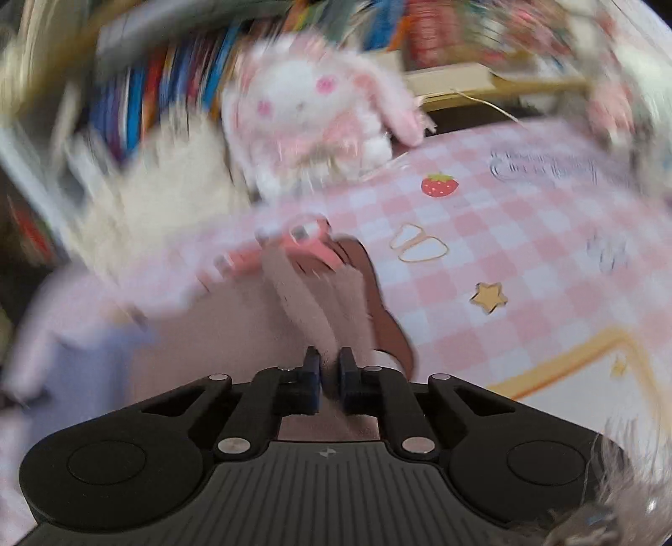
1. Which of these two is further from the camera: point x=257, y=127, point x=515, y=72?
Point x=515, y=72
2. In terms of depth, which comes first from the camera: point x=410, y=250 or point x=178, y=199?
Point x=410, y=250
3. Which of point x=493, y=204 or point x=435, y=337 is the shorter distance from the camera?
Point x=435, y=337
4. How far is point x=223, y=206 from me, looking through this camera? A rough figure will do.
About 35 centimeters
